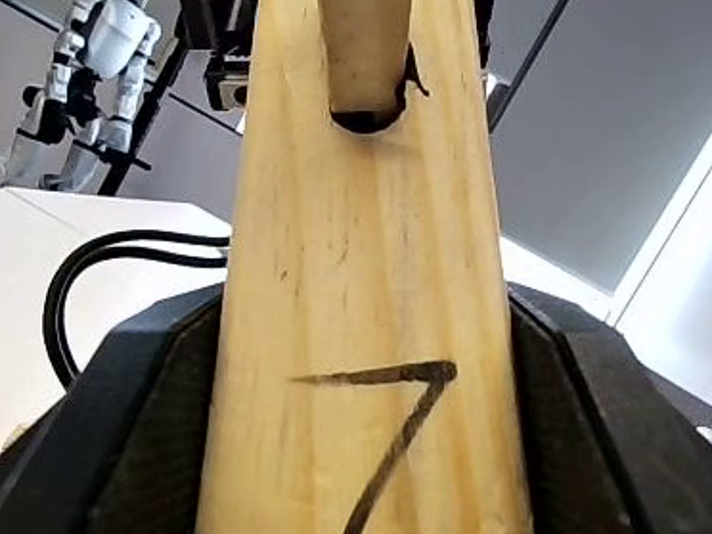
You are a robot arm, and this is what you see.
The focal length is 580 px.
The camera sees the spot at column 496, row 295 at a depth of 80 millimetres.
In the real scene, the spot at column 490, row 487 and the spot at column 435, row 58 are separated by 65 millimetres, point to point.
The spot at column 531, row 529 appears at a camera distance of 69 millimetres.
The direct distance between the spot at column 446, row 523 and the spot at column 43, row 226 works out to 821 millimetres.
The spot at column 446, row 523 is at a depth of 67 millimetres.
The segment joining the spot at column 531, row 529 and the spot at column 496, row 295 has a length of 29 millimetres.
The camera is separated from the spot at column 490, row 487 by 69 millimetres.
